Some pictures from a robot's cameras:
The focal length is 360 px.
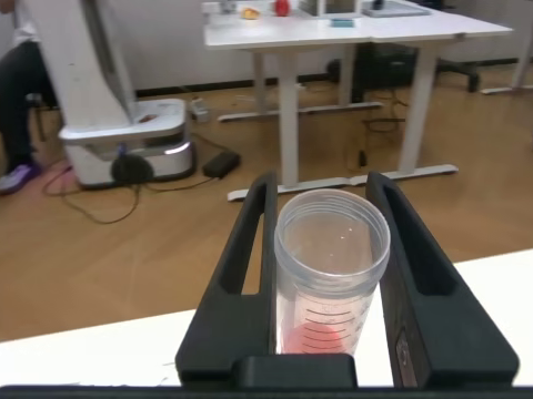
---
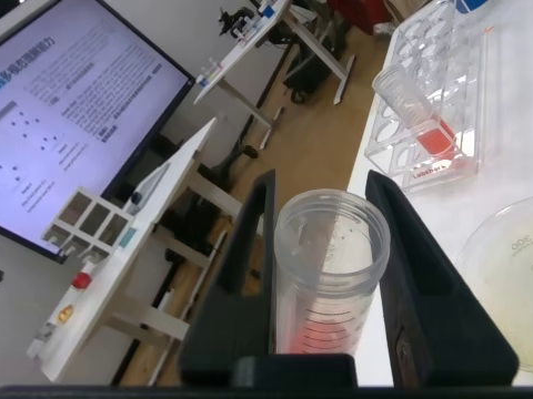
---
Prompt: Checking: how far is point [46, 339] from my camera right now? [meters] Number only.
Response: 1.68

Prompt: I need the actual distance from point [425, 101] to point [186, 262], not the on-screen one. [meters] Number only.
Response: 3.02

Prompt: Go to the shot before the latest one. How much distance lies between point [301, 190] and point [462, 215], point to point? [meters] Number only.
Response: 0.73

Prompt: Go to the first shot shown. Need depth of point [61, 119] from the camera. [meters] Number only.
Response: 2.61

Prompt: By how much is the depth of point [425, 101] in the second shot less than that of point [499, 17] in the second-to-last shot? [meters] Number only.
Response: 2.77

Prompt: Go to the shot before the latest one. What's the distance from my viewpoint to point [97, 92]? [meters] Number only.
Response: 1.65

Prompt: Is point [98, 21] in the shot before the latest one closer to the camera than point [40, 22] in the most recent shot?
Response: Yes.

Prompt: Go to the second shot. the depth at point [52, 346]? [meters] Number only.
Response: 1.51

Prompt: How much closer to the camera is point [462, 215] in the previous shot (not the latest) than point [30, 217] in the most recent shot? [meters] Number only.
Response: 0.89

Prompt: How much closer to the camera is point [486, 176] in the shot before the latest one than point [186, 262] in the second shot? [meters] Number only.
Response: 1.38

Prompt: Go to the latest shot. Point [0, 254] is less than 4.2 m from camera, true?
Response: Yes.

